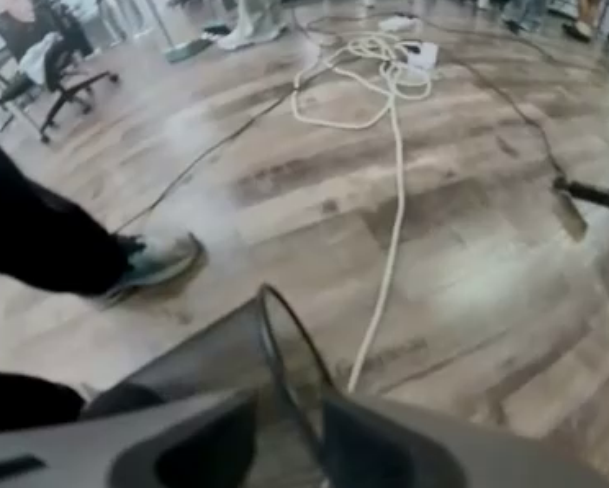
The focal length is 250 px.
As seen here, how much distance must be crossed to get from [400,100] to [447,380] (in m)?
0.72

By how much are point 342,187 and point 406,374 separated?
0.37 meters

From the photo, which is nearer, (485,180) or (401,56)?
(485,180)

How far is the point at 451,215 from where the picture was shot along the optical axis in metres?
0.45

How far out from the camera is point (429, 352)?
1.092 ft

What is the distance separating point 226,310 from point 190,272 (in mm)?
119

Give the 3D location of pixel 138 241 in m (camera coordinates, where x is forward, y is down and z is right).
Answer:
(0.421, -0.011, -0.325)

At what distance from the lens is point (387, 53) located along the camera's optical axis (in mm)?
836

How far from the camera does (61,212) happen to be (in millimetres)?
278

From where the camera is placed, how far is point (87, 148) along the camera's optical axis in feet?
2.87

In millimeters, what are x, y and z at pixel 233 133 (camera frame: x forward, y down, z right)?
(677, -327, -202)

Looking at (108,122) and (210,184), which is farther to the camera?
(108,122)

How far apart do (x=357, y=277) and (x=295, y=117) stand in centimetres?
50.8

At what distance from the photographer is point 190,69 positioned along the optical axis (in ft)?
3.56

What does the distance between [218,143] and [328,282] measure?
0.52 metres

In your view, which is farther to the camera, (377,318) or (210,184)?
(210,184)

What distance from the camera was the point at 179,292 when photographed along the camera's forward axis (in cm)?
43.7

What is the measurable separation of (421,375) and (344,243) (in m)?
0.25

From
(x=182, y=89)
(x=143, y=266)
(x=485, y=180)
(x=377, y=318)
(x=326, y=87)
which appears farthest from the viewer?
(x=182, y=89)

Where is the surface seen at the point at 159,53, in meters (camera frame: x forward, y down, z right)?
(1.500, -1.532, -1.082)

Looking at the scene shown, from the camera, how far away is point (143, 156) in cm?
71.2

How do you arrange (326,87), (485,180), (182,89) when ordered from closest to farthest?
(485,180) → (326,87) → (182,89)

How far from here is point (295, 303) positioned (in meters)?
0.40
